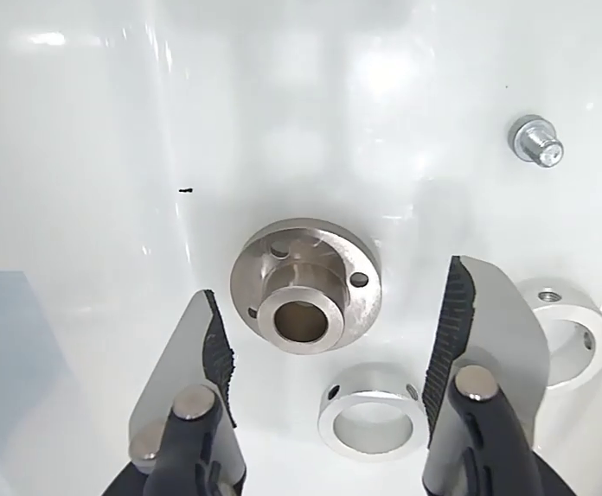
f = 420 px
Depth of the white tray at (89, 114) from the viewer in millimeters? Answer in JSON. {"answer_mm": 144}
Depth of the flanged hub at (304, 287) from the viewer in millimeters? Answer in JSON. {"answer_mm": 136}
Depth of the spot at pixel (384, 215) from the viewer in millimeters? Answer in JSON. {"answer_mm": 144}
